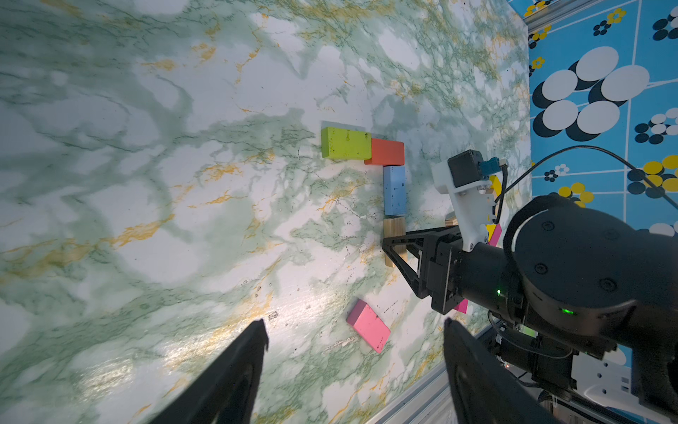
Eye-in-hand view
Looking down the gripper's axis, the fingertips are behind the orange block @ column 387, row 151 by 234 mm.
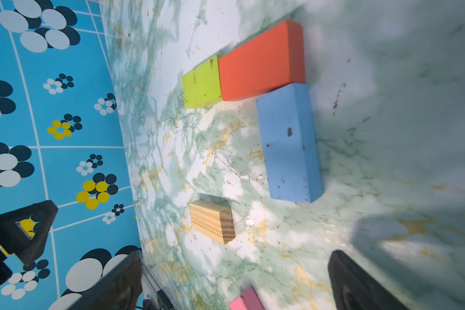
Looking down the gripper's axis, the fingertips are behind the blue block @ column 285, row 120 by 40 mm.
